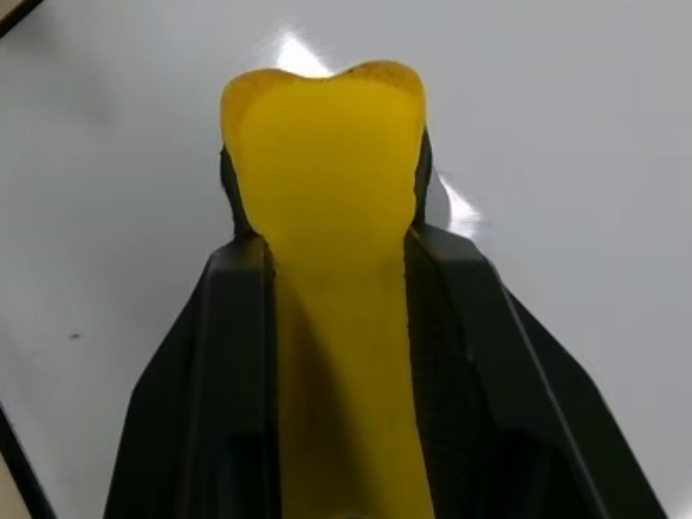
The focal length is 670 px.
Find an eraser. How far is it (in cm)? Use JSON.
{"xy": [328, 212], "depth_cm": 9.7}
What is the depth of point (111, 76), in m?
0.16
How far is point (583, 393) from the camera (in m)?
0.07
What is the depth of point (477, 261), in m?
0.08
